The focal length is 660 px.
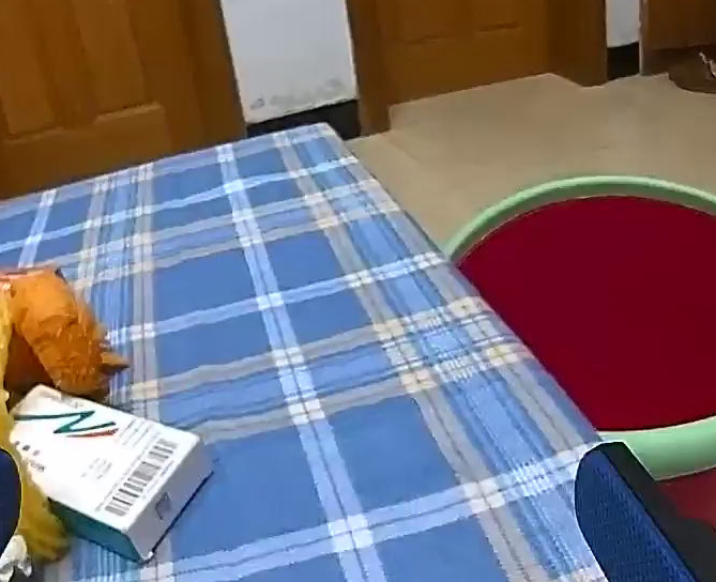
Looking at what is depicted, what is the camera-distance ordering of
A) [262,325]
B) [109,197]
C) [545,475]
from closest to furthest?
[545,475]
[262,325]
[109,197]

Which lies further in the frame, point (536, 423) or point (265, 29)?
point (265, 29)

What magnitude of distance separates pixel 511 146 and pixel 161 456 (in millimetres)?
1779

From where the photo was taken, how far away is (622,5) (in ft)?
7.014

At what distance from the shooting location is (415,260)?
0.353 m

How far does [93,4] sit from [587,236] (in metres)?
1.812

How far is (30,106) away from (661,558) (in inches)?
85.26

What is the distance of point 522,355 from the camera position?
28.1 centimetres

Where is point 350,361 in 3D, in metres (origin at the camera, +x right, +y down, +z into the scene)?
(-0.003, 0.031, 0.291)

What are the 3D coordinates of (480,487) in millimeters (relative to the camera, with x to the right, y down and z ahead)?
(43, 69, 224)

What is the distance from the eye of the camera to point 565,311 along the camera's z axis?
18.43 inches

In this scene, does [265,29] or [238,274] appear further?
[265,29]

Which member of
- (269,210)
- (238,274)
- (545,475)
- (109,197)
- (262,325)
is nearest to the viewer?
(545,475)

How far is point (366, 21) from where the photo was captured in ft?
6.086

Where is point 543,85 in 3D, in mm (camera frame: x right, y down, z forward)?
(686, -741, 2271)

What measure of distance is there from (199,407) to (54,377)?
0.063 meters

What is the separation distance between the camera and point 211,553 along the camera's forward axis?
21.1 cm

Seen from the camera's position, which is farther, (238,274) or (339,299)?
(238,274)

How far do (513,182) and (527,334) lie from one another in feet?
4.132

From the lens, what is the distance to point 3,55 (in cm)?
174.7

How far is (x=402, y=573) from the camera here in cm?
19.8

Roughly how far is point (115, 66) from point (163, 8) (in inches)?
9.42

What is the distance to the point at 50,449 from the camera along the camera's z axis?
0.754 feet
